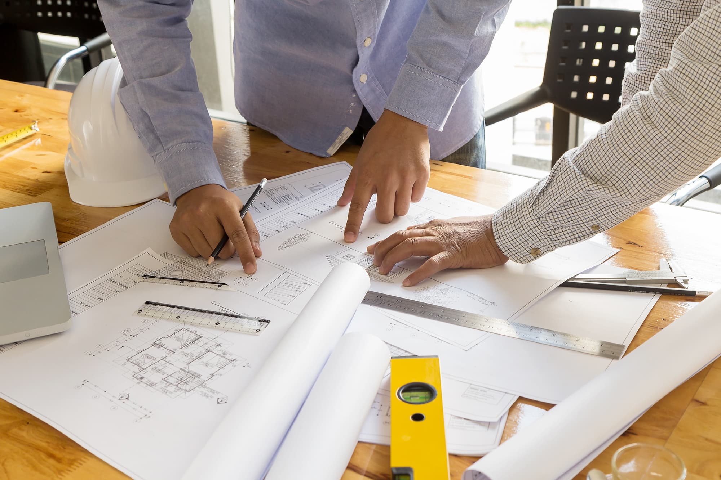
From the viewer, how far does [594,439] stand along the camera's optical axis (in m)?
0.54

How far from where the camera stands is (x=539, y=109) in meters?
2.44

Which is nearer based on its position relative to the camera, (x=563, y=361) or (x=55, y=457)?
(x=55, y=457)

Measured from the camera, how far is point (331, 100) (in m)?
1.29

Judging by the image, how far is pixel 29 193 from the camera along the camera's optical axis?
1191 millimetres

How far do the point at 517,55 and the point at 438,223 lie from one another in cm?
215

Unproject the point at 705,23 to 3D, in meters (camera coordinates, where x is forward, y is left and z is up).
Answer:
(0.71, -0.44, 0.28)

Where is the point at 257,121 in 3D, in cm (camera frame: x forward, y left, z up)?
(142, 26, 30)

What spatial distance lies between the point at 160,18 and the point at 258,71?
29cm

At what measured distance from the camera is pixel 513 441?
52cm

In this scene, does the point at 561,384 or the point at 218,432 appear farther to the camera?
the point at 561,384

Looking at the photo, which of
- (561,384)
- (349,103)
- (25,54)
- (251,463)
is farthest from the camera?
(25,54)

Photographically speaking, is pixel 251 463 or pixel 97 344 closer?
pixel 251 463

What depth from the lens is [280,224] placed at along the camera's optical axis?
3.43 feet

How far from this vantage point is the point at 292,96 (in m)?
1.33

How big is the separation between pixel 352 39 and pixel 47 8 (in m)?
1.99

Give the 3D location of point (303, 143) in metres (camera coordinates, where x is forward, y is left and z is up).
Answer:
(1.36, 0.14, 0.24)

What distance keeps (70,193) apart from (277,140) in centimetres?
49

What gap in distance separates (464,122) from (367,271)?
2.02 feet

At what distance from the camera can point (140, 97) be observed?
108cm

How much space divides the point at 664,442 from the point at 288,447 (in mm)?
389

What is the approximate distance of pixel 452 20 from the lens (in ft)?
3.37

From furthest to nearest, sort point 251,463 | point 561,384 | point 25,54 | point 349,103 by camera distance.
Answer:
1. point 25,54
2. point 349,103
3. point 561,384
4. point 251,463
